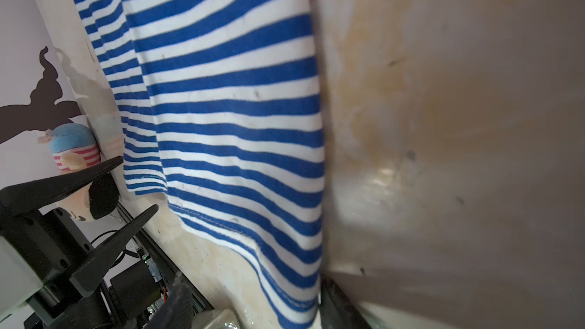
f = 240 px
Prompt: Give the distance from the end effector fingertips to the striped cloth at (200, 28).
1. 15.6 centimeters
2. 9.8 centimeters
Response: 2

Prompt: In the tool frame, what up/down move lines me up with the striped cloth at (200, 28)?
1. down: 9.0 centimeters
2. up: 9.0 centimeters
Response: 2

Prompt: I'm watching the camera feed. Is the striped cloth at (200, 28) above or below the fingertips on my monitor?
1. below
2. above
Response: 2

